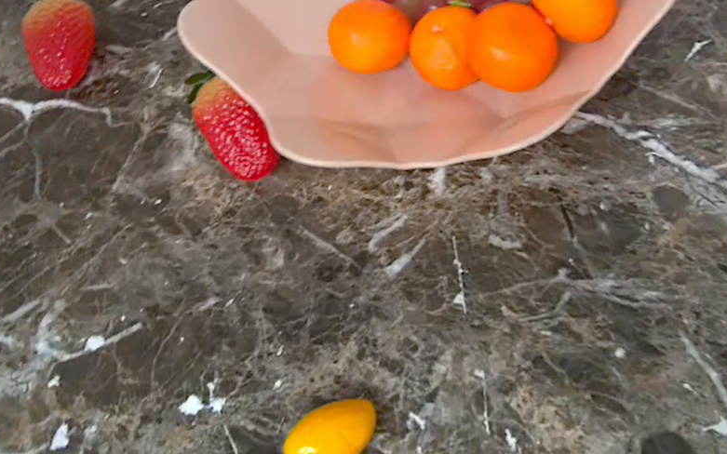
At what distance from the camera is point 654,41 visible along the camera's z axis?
1.006 feet

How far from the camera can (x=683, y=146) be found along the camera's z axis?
28.4cm

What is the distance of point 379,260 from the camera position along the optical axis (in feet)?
1.033

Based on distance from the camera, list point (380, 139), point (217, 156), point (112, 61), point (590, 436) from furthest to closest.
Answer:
point (112, 61), point (217, 156), point (380, 139), point (590, 436)

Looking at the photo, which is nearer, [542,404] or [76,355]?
[542,404]

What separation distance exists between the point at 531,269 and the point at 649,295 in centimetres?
5.3

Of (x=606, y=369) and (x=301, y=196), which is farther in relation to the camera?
(x=301, y=196)

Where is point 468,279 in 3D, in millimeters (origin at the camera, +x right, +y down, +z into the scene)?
(51, 22, 297)

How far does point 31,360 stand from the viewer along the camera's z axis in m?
0.355

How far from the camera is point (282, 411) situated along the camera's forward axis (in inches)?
12.04

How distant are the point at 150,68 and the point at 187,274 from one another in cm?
13.5

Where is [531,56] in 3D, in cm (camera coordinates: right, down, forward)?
(7.7, -7.3, 27.1)

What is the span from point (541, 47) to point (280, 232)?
0.158 metres

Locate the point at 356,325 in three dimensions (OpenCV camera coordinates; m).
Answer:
(-0.001, 0.040, 0.308)

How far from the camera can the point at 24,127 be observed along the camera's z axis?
0.415m

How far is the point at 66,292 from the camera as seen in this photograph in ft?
1.192

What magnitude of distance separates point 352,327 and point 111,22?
0.859 ft

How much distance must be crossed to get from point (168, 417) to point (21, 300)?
4.32 inches

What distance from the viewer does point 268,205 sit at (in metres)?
0.345

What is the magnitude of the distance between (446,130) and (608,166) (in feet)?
0.270

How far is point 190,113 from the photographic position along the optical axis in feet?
1.256

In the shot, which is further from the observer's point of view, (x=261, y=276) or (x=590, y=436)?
(x=261, y=276)

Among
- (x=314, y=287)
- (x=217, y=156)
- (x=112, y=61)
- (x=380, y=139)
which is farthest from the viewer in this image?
(x=112, y=61)
